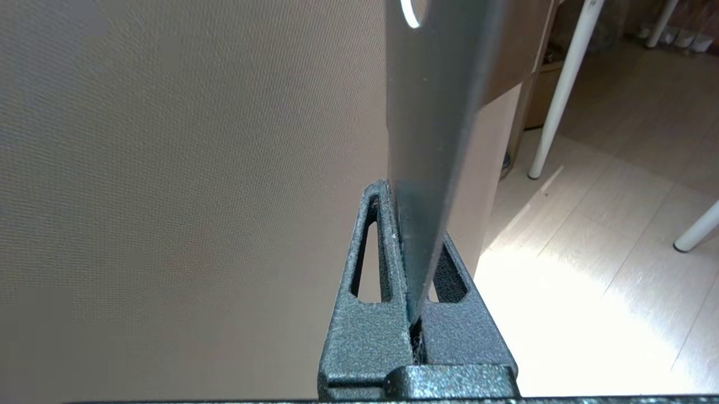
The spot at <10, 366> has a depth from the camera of 169 millimetres.
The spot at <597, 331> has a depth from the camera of 984 millimetres.
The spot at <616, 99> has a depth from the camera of 1519 millimetres.
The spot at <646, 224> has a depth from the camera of 1157 millimetres.
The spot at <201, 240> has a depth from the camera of 195 millimetres.
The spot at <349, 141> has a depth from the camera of 217 millimetres.
